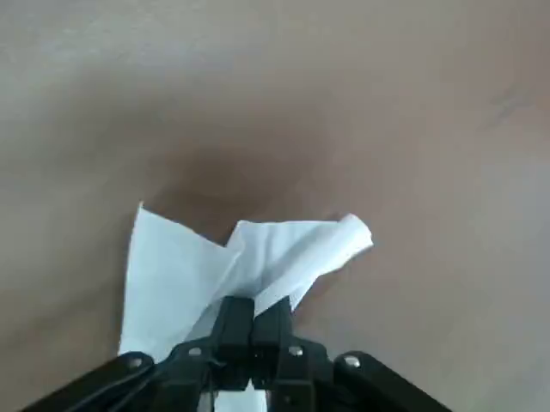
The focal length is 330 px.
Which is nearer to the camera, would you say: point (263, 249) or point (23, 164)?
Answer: point (23, 164)
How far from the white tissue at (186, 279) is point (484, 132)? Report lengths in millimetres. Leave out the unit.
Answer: 180
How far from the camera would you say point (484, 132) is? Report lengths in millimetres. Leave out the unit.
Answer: 186
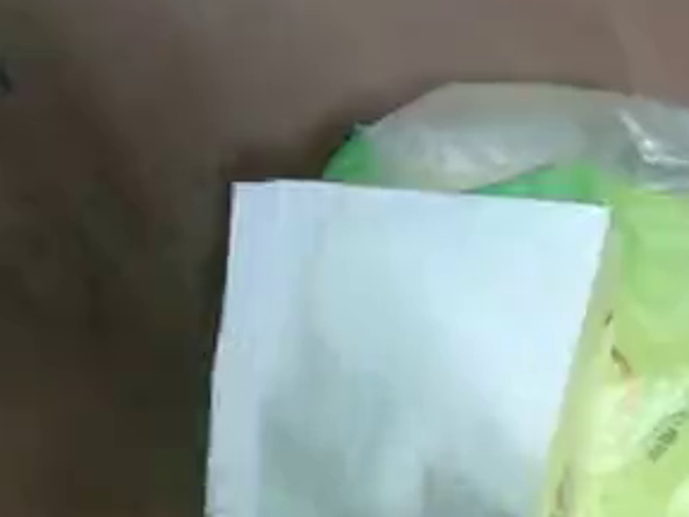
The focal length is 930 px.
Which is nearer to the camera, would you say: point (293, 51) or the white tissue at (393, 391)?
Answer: white tissue at (393, 391)
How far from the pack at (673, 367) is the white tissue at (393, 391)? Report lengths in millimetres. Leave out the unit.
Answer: 55
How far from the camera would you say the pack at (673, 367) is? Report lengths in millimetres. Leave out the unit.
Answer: 165
